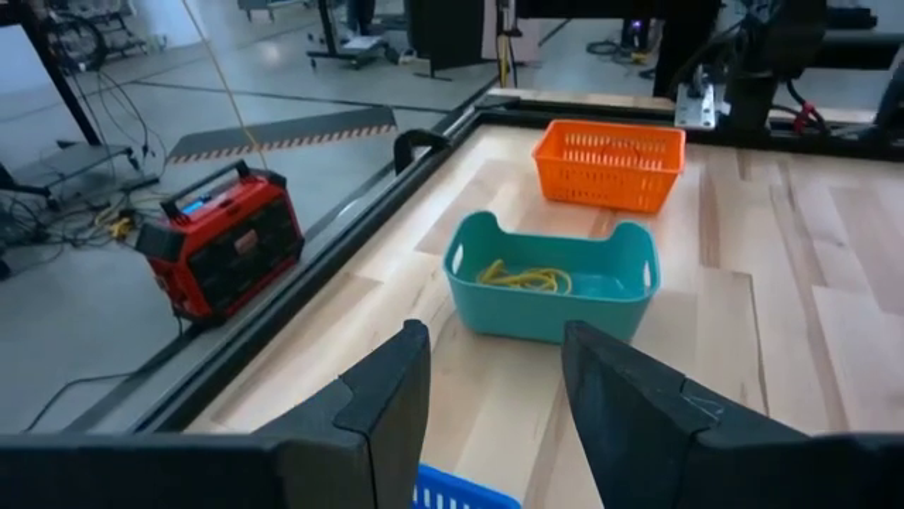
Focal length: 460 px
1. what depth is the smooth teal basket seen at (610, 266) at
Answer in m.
about 0.386 meters
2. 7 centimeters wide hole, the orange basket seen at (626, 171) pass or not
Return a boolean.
false
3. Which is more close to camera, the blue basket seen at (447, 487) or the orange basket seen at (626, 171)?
the blue basket
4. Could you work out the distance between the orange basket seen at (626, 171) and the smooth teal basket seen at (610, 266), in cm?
about 13.1 centimeters
